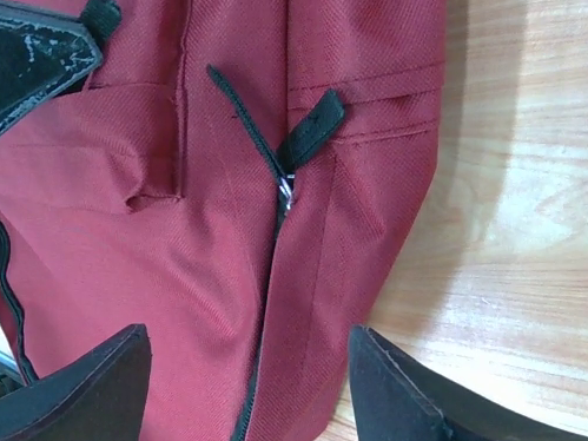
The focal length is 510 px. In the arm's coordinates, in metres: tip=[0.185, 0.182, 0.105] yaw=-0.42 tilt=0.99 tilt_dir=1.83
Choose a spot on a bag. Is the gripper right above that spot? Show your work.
Bag: pixel (202, 256)
Spot straight below the gripper: (323, 310)
Gap right in the picture ≈ -0.052 m
Gap up in the picture ≈ 0.016 m
Picture right, in the arm's axes = (cos(yaw), sin(yaw)) = (cos(-0.42), sin(-0.42)) = (0.913, -0.408)
Picture up, in the arm's axes = (-sin(yaw), cos(yaw)) = (0.408, 0.913)
Move = gap right × picture right + gap up × picture up = -0.052 × (0.913, -0.408) + 0.016 × (0.408, 0.913) = (-0.041, 0.036) m
Goal = tip + move = (0.185, 0.182) + (-0.041, 0.036) = (0.144, 0.218) m
Length of the move = √((-0.041)² + 0.036²) = 0.055 m
Lined up (within 0.02 m)? 0.055 ≥ 0.02, so no
